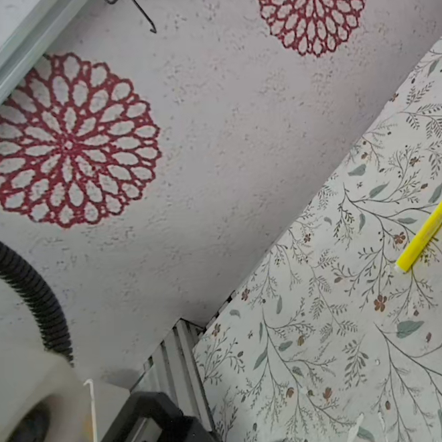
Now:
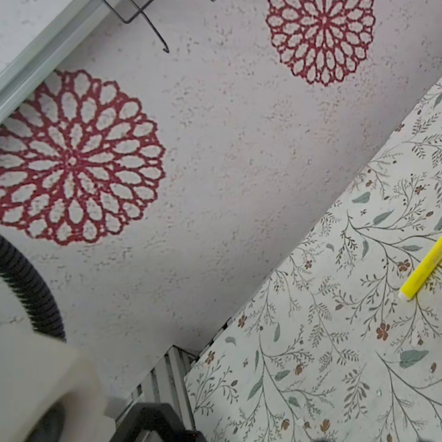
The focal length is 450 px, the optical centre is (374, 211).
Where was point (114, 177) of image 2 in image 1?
[111, 159]
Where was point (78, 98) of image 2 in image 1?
[69, 82]
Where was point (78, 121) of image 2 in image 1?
[70, 105]
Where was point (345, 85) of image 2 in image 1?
[338, 55]
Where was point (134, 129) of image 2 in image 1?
[127, 110]
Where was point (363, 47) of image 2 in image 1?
[354, 14]
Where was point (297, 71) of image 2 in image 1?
[288, 43]
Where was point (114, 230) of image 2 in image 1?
[115, 210]
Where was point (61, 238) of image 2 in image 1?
[64, 220]
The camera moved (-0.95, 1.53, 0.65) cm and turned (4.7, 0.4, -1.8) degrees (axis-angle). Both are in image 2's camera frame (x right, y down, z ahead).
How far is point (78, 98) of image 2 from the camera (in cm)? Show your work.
Match in image 1: (69, 82)
Lens distortion: small, but non-square pixels can throw off triangulation
Depth ≈ 53.7 cm
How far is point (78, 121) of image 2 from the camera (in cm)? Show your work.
Match in image 1: (70, 105)
Lens distortion: small, but non-square pixels can throw off triangulation
Depth ≈ 54.4 cm
